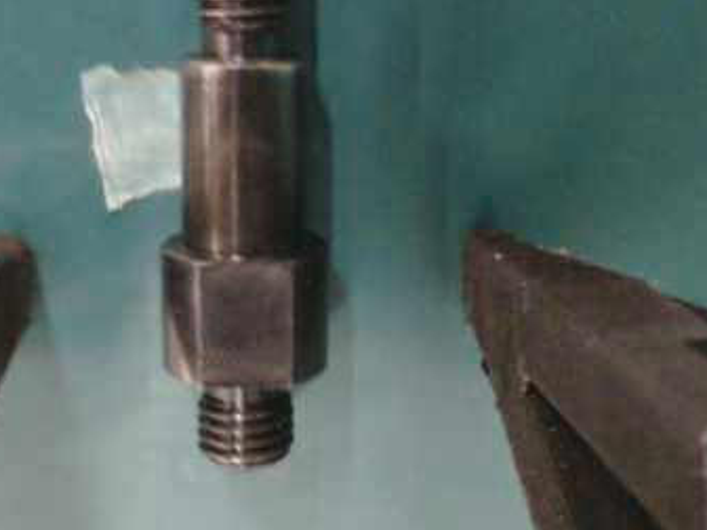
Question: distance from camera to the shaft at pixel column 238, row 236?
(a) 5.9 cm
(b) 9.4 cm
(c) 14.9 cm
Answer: (c)

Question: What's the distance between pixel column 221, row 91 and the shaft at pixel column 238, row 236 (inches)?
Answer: 0.6 in.

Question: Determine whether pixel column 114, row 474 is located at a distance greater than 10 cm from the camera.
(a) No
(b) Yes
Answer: (b)

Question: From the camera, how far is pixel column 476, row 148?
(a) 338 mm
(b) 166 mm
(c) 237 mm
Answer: (b)

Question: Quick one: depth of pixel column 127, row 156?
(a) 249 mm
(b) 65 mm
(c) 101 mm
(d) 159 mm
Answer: (d)

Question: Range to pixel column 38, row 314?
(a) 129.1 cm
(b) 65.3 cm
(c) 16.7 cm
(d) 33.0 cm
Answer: (c)

